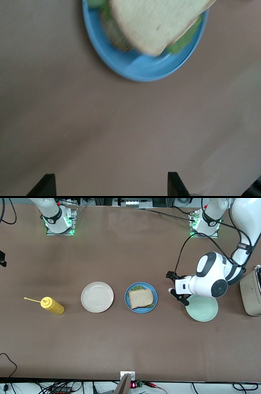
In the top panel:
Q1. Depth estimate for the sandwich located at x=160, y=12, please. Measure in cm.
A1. 23.0 centimeters

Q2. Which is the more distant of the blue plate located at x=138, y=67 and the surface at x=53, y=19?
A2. The blue plate located at x=138, y=67

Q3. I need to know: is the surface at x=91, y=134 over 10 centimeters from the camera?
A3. Yes

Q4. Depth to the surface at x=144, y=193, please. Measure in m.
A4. 0.412 meters

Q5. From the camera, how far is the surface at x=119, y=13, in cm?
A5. 21.4 centimeters

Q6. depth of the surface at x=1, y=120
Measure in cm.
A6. 23.2 centimeters

